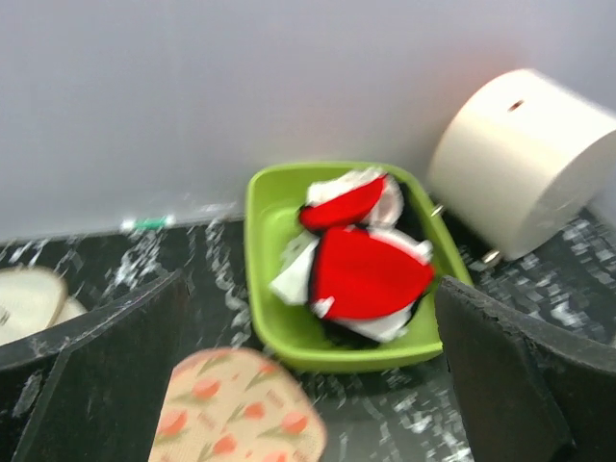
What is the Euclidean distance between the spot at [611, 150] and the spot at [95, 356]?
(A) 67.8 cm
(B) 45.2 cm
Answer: (A)
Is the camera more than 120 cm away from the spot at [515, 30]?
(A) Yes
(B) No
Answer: (B)
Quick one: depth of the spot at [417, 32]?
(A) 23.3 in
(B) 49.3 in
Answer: (A)
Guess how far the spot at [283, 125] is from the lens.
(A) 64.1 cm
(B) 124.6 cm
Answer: (A)
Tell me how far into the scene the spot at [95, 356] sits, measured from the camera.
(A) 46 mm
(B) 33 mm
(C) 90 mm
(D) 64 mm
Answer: (C)
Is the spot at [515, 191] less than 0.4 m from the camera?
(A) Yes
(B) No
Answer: (B)
